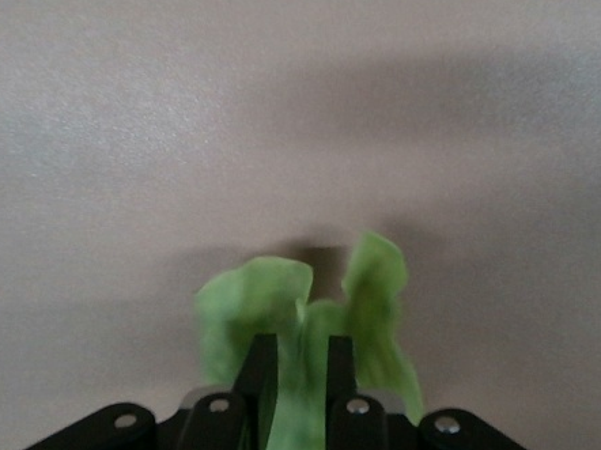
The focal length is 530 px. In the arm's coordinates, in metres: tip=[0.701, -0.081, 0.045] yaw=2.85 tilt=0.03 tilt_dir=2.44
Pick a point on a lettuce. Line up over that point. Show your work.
Lettuce: pixel (259, 298)
Spot straight below the gripper: (301, 378)
Offset right in the picture: about -0.013 m
Offset up in the picture: about 0.024 m
Picture right, in the arm's axes = (cos(yaw), sin(yaw)) = (cos(2.85), sin(2.85)) = (-0.958, 0.287)
Picture up, in the arm's axes = (-sin(yaw), cos(yaw)) = (-0.287, -0.958)
Move = offset right * picture right + offset up * picture up = -0.013 * (-0.958, 0.287) + 0.024 * (-0.287, -0.958) = (0.006, -0.027) m
Goal = tip + move = (0.701, -0.081) + (0.006, -0.027) = (0.707, -0.108) m
Distance to move = sqrt(0.006^2 + (-0.027)^2) = 0.028 m
Already lined up (within 0.02 m)? 0.028 >= 0.02, so no
